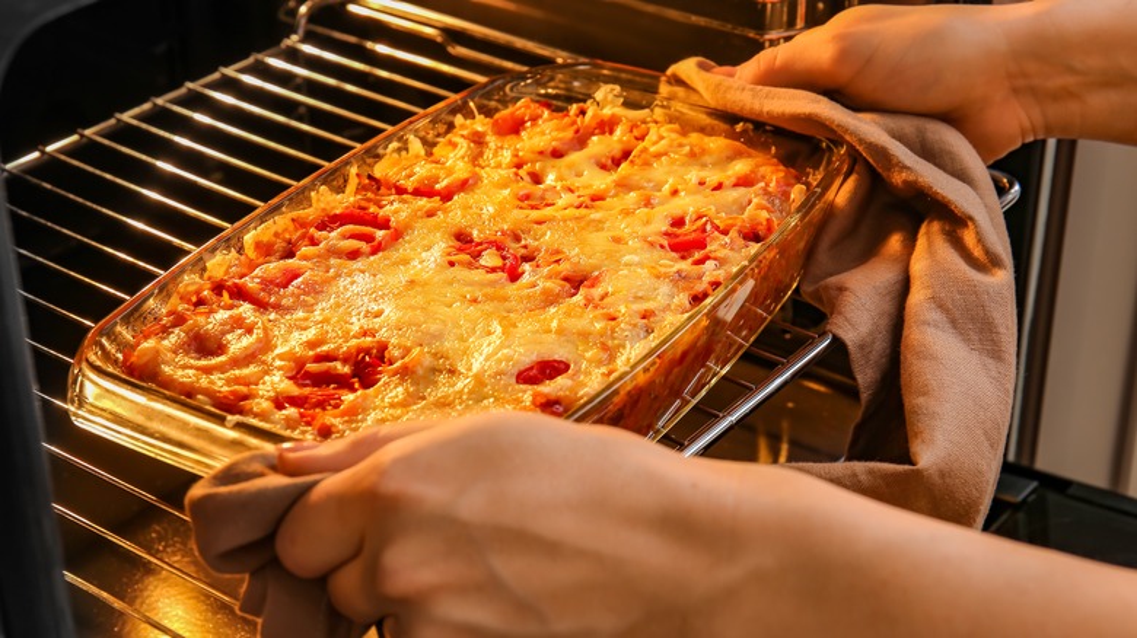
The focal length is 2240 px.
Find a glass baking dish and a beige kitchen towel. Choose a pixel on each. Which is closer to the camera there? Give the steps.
Glass baking dish: pixel (617, 401), depth: about 88.5 cm
Beige kitchen towel: pixel (905, 299), depth: about 98.3 cm
Comparison: 88.5 < 98.3
Closer to the camera: glass baking dish
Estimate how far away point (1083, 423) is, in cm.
124.1
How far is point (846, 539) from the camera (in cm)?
73.3
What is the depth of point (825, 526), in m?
0.73
